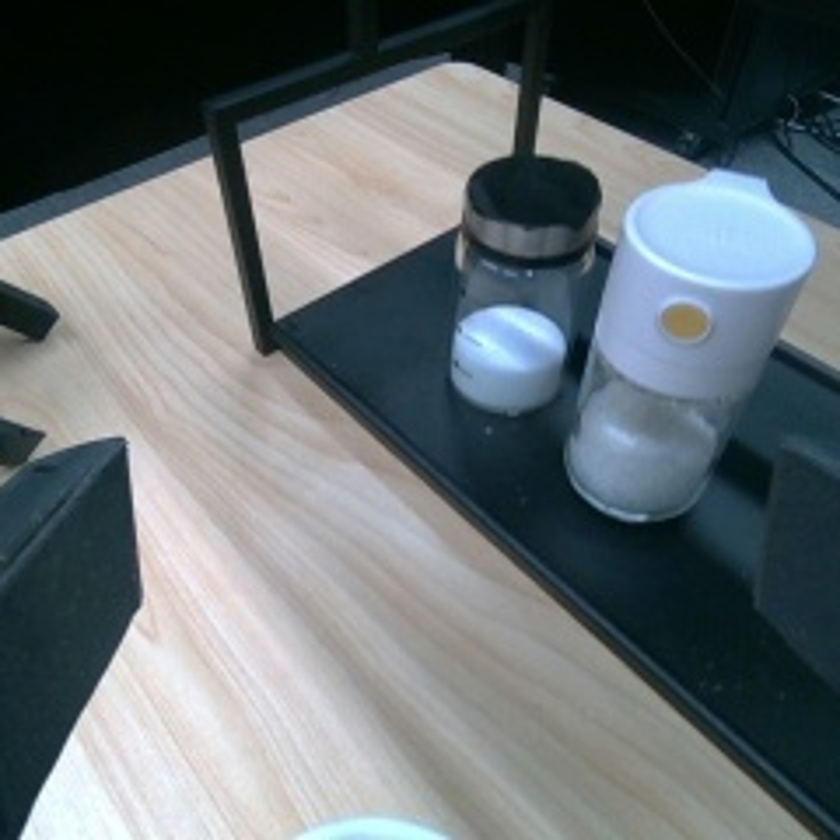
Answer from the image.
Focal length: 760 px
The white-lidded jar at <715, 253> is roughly 2.3in across.
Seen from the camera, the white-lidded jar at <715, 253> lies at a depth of 9.3in.
